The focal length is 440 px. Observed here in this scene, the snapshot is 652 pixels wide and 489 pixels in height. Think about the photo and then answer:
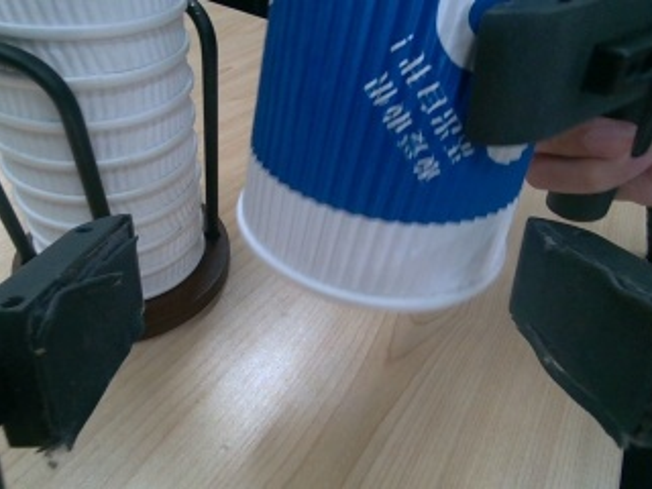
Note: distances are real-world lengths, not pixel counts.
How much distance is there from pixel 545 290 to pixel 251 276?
6.79 inches

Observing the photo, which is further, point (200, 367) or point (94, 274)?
point (200, 367)

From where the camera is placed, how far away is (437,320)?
235mm

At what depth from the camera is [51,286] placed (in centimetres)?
6.7

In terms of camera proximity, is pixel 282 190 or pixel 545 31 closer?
pixel 545 31

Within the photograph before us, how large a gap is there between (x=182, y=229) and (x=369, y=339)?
10.4 cm

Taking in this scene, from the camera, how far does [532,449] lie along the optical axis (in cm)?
19.0

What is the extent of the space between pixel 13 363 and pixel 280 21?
7.6cm

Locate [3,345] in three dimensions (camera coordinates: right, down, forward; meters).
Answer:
(-0.047, 0.015, 0.061)

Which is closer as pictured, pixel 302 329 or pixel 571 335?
pixel 571 335

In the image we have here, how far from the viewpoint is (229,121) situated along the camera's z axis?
0.361m

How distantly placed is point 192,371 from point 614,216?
0.313m

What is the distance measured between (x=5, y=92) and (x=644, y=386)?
0.572 feet

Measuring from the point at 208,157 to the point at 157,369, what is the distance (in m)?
0.099

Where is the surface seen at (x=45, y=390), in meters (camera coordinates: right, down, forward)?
(-0.043, 0.022, 0.064)

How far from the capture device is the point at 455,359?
218mm

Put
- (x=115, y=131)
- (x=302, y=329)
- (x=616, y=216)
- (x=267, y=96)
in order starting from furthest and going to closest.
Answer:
(x=616, y=216)
(x=302, y=329)
(x=115, y=131)
(x=267, y=96)

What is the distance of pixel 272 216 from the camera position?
0.104 metres

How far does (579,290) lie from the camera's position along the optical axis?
0.262 ft

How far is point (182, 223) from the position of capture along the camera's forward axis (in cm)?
19.3

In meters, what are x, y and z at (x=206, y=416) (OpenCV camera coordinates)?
(-0.049, 0.071, 0.178)

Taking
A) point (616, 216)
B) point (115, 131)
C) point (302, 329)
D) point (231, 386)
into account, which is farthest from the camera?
point (616, 216)

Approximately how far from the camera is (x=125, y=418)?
0.563ft
